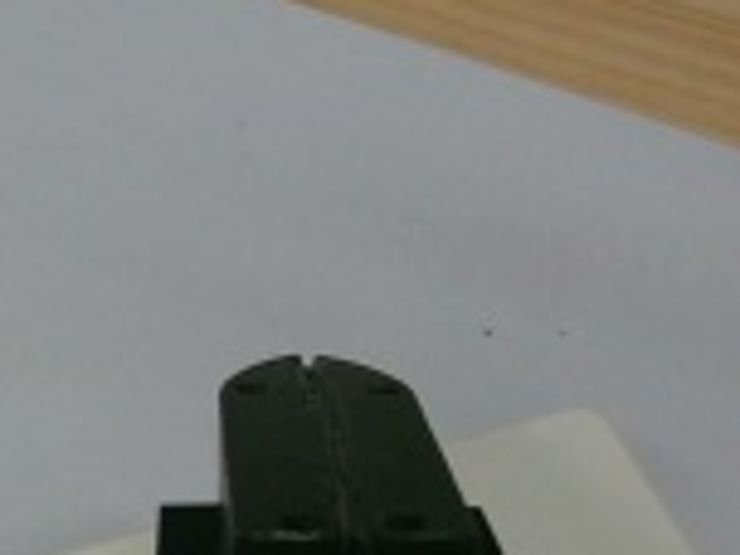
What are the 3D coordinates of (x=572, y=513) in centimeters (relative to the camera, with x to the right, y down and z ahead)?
(2.1, 2.6, 11.7)

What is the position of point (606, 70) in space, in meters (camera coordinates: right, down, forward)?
(0.051, -0.045, 0.249)

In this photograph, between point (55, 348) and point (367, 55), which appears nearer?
point (55, 348)

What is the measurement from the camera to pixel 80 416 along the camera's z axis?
14.8 centimetres

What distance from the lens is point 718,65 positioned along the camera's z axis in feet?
0.828

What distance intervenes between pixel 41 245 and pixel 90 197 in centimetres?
1.3

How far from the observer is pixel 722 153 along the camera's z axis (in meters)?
0.199

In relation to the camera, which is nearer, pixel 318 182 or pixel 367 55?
pixel 318 182

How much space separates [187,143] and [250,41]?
32mm

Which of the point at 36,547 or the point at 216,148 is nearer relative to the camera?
the point at 36,547

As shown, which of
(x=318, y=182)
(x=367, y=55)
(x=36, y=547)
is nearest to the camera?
(x=36, y=547)

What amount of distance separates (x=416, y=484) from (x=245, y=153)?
0.115 m

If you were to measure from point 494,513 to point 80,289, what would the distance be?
8.0cm

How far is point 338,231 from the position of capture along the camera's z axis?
178 mm

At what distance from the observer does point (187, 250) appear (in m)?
0.172

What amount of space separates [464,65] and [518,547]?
11.9 centimetres

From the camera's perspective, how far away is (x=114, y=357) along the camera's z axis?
0.156 metres

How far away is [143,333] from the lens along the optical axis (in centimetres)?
16.0

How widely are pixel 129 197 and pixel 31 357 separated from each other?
1.45 inches

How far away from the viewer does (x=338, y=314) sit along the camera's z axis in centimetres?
16.6

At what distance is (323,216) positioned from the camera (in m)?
0.180

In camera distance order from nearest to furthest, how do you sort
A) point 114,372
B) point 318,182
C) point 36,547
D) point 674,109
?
point 36,547 → point 114,372 → point 318,182 → point 674,109

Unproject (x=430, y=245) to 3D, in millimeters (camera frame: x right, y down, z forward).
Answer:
(9, -5, 177)
